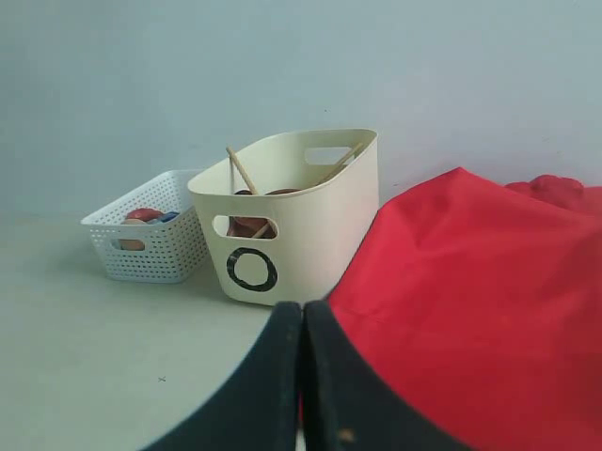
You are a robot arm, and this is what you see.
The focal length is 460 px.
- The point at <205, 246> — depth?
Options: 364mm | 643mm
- 643mm
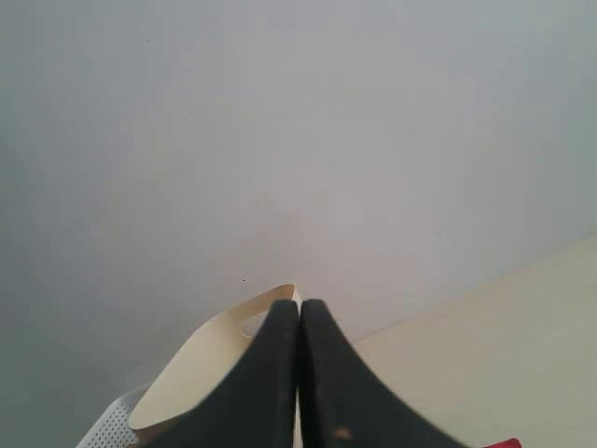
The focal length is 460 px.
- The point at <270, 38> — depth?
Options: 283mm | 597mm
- 597mm
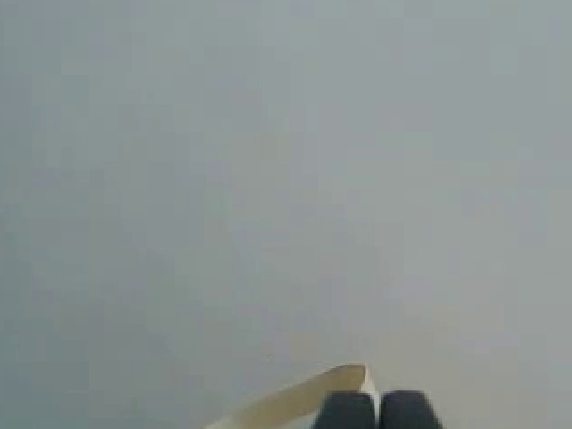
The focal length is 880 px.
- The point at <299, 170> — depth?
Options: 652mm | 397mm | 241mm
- 652mm
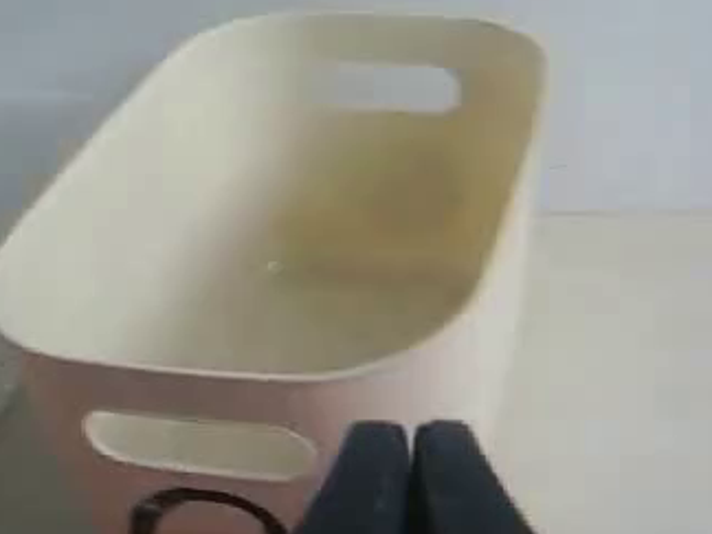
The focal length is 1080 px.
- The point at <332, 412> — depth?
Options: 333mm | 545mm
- 333mm
